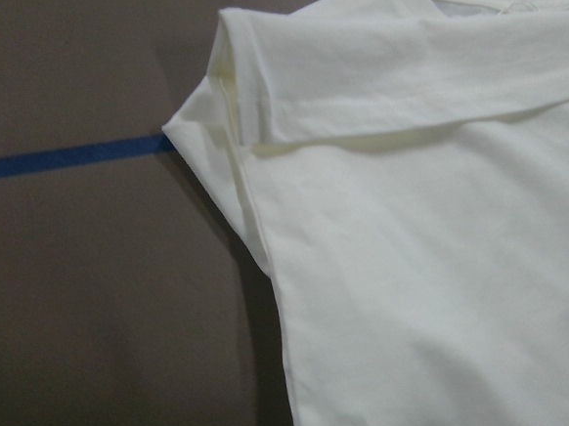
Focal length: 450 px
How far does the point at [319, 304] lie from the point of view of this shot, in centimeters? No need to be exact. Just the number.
20

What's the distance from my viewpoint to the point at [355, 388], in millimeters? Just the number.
193

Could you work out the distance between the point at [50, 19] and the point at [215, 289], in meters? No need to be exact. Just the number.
0.16

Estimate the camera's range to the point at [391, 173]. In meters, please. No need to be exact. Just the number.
0.23

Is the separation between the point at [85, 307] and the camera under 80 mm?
Nope.

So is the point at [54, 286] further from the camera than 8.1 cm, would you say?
Yep.

